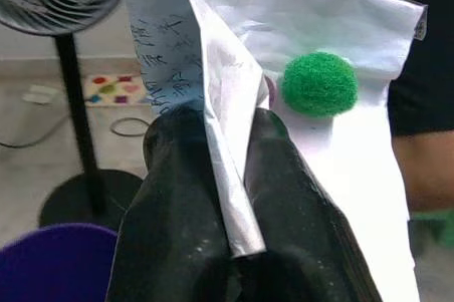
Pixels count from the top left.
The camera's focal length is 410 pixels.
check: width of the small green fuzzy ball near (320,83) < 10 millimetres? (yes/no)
no
